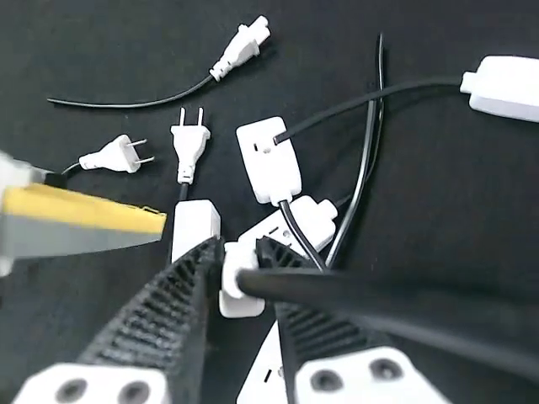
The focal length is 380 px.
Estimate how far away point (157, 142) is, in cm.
26.4
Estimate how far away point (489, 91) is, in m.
0.224
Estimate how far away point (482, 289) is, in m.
0.201
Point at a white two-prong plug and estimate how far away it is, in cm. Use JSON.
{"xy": [189, 139], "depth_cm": 24.8}
